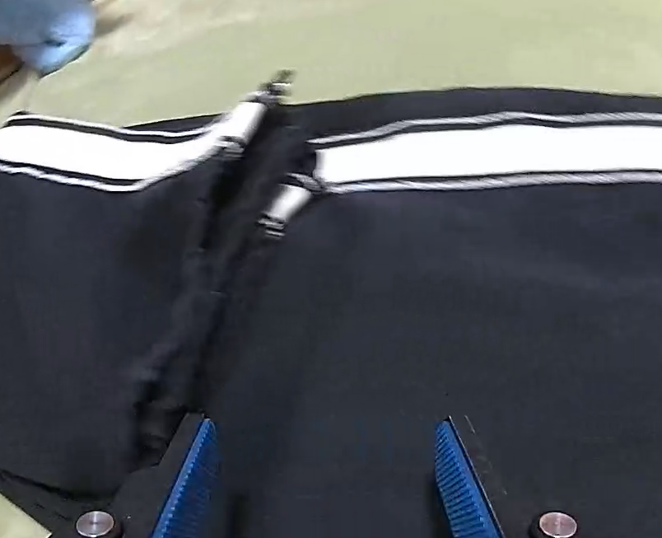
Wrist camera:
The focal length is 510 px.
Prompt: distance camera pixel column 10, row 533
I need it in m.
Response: 0.167 m.

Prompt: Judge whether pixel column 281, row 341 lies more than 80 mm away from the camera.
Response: Yes.

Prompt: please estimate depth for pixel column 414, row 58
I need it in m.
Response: 0.379 m.

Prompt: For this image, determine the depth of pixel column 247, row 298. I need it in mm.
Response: 212 mm.

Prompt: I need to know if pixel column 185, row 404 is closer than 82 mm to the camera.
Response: No.

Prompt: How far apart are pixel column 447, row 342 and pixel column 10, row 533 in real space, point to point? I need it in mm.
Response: 203 mm.

